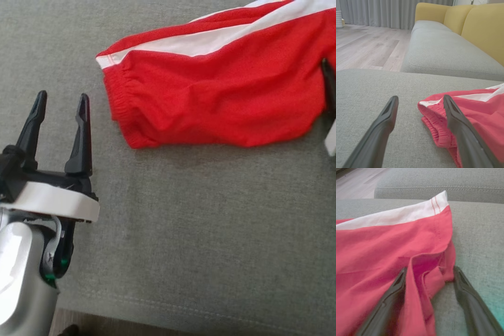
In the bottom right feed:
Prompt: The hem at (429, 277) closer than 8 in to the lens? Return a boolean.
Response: true

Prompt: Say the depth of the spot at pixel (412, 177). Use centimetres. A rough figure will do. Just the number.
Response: 38

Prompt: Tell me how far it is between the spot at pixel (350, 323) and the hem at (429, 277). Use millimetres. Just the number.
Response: 59

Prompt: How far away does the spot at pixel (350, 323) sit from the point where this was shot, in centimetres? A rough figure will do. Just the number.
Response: 7

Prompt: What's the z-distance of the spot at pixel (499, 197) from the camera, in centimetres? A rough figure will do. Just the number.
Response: 28

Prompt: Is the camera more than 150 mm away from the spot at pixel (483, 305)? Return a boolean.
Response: false

